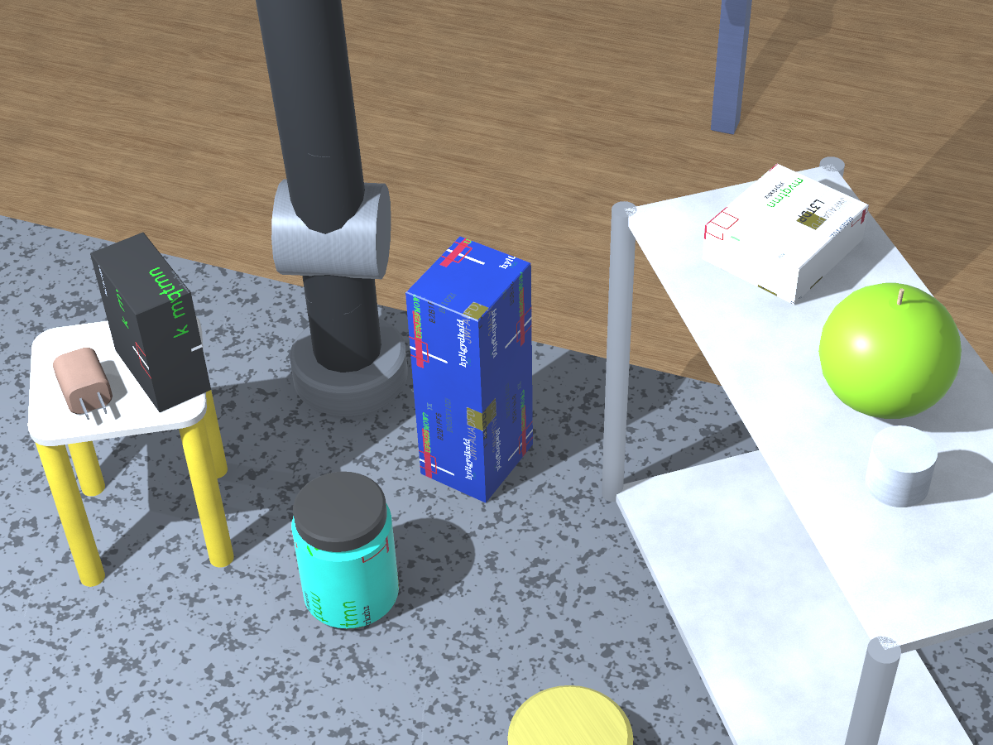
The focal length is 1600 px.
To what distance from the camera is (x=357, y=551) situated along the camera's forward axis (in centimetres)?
113.3

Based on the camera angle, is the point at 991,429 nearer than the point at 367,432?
Yes

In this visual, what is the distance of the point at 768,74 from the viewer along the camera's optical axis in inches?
112.24

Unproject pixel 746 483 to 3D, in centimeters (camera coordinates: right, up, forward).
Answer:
(19.9, -8.8, 127.5)

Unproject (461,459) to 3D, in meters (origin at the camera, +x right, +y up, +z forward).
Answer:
(-0.028, -0.068, 1.257)

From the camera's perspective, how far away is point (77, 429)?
3.660ft

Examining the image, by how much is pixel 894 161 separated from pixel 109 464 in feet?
5.640

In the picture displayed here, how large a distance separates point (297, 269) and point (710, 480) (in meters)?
0.367

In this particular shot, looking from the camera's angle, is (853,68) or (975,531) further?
(853,68)

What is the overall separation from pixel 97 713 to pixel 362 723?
191mm

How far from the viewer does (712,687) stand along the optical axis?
113.9 centimetres

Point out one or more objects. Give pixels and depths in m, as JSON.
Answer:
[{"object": "box", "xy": [472, 367], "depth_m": 1.176}, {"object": "jar", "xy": [345, 550], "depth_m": 1.127}]

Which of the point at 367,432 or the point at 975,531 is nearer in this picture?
the point at 975,531

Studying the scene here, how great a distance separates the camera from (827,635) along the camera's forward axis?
3.835ft

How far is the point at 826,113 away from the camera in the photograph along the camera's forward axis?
276.3 centimetres

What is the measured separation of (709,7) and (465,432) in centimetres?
197.4

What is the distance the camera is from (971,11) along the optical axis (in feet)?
9.788

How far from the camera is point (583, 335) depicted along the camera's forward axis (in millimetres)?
2380
